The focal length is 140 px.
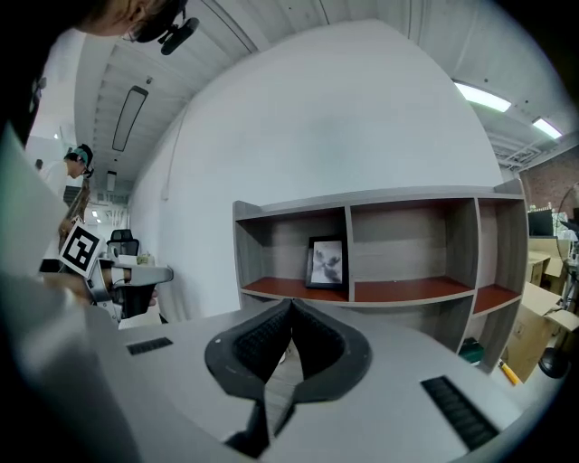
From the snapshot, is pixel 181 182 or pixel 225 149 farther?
pixel 181 182

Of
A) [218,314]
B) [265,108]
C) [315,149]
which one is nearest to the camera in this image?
[315,149]

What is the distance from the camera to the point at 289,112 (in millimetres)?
479

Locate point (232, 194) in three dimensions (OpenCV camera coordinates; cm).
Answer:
(-26.7, -16.4, 58.2)

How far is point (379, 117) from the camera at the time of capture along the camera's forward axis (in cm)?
34.5

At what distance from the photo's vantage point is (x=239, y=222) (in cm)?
39.9

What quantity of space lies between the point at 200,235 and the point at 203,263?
155 millimetres

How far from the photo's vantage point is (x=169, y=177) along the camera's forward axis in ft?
3.02

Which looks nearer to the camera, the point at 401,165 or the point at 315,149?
the point at 401,165

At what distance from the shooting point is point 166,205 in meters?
0.91

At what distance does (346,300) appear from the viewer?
0.27 m

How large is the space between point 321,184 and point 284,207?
0.486ft

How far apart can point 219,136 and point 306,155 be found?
59.5 cm

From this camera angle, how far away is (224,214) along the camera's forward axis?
1.957 feet

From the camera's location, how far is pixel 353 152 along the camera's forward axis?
0.39 meters

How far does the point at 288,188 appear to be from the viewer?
0.47m

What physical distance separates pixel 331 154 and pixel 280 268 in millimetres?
432

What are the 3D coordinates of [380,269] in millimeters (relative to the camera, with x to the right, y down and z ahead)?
(261, 114, 348)

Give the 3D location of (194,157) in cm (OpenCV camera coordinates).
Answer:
(-66.4, -50.4, 75.7)

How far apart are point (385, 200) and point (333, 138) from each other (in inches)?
12.33

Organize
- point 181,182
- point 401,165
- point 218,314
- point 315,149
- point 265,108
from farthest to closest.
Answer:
point 181,182
point 218,314
point 265,108
point 315,149
point 401,165

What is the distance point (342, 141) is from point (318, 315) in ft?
1.66

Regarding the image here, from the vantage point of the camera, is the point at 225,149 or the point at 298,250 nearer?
the point at 298,250
